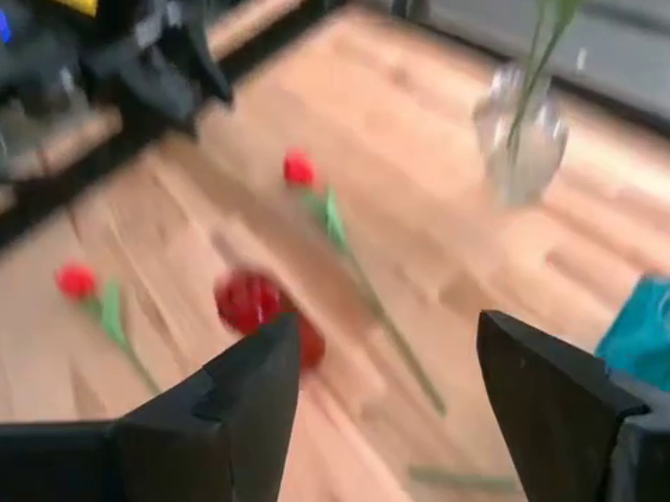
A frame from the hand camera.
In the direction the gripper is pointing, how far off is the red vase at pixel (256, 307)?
197mm

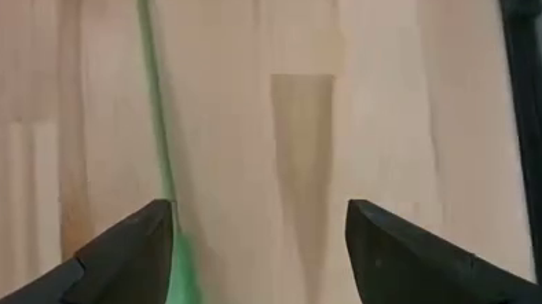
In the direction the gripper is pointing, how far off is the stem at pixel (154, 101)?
97mm

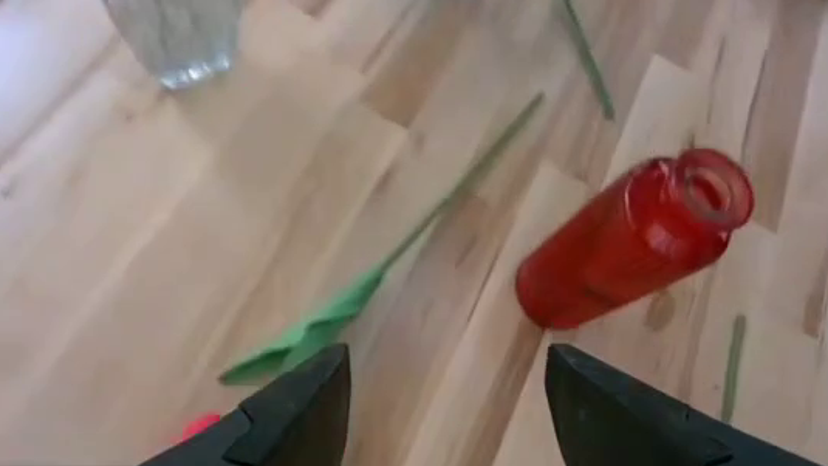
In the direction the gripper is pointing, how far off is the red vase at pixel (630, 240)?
104mm

